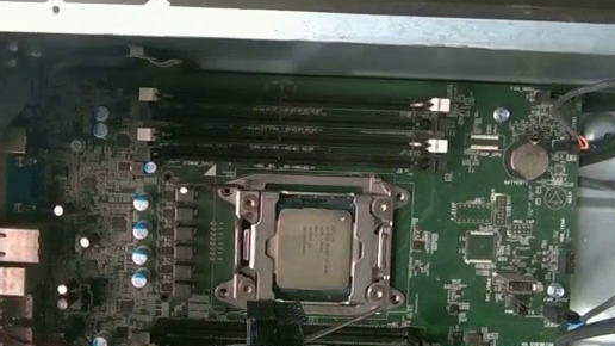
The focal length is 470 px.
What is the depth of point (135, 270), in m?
0.26
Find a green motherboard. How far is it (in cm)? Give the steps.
Position in the image: (463, 170)
Opposite edges: (43, 228), (571, 246)
Size in the image = √((571 - 43)² + (246 - 228)²) = 528 px
Physical size ≈ 28.8 cm
Depth = focal length × physical size / size in the image = 470 × 28.8 / 528 = 25.6 cm
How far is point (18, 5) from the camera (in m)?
0.11
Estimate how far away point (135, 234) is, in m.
0.25
